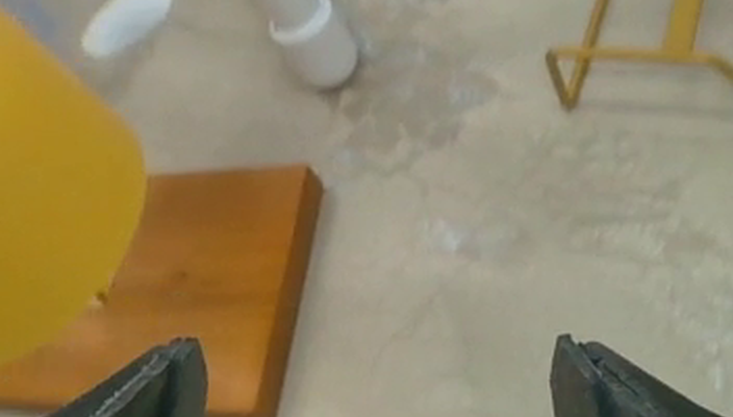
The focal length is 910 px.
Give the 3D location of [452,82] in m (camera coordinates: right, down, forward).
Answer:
(0.043, -0.063, 0.447)

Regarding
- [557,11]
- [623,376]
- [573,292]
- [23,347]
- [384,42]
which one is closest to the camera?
[623,376]

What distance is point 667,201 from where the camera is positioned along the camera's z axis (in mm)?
373

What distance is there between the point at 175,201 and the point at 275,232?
0.209 ft

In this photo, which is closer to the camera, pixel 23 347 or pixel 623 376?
pixel 623 376

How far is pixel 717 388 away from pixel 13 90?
0.261 metres

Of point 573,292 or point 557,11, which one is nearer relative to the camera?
point 573,292

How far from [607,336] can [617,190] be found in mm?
66

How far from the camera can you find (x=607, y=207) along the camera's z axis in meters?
0.382

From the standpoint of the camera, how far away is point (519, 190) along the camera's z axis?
0.402 m

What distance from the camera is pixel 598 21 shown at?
42.9 cm

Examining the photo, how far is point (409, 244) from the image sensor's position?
410mm

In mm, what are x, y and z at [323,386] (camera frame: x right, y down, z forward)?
(-18, 76, 391)

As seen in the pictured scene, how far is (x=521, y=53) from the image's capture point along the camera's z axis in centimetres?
44.1

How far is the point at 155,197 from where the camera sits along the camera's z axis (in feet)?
1.489

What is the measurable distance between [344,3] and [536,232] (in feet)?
0.624

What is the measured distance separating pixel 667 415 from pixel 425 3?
15.84 inches

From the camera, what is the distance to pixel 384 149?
0.442 meters

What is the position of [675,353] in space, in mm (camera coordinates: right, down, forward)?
(118, 55, 342)

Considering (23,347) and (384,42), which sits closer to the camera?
(23,347)

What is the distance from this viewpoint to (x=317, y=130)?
0.464 metres

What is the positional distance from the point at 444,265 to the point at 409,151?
0.067 meters

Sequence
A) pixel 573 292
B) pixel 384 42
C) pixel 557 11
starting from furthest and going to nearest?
pixel 384 42, pixel 557 11, pixel 573 292
